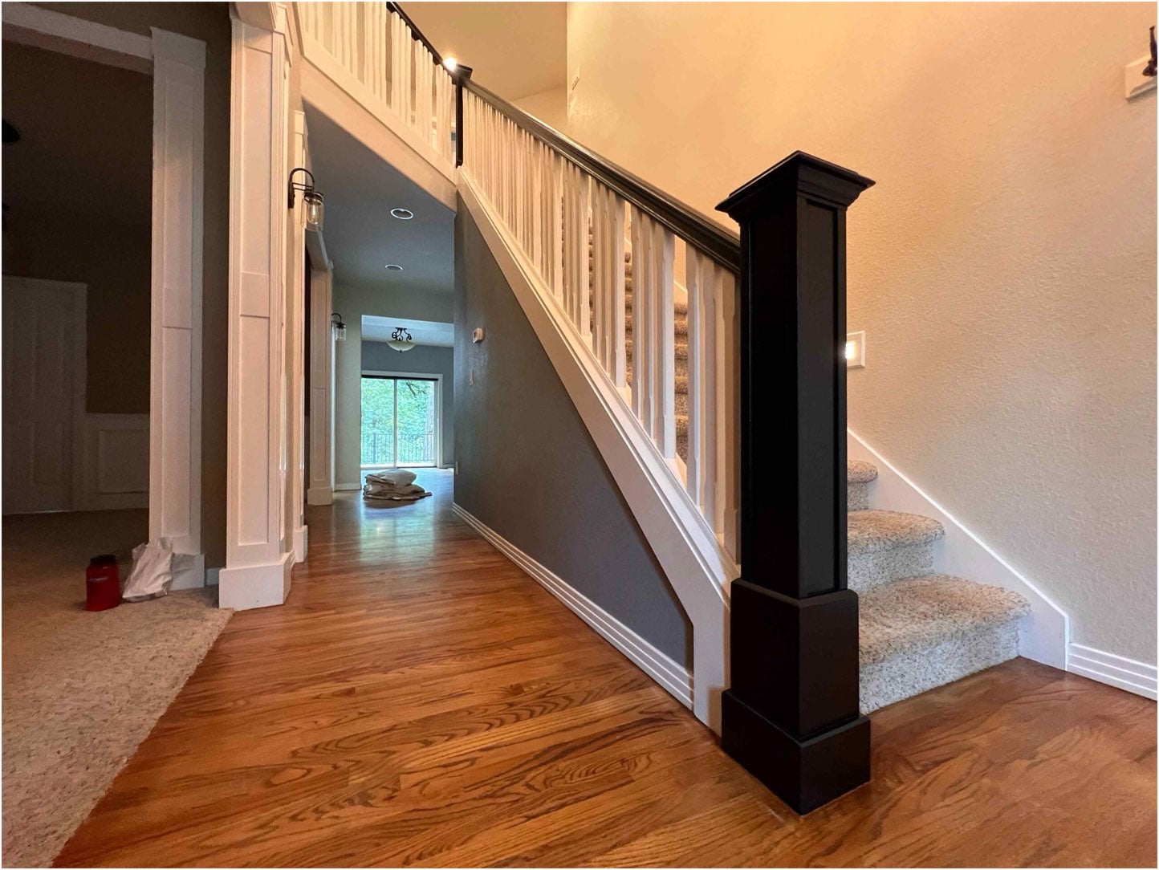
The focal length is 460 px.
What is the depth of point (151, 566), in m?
1.689
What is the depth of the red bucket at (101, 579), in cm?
158.6
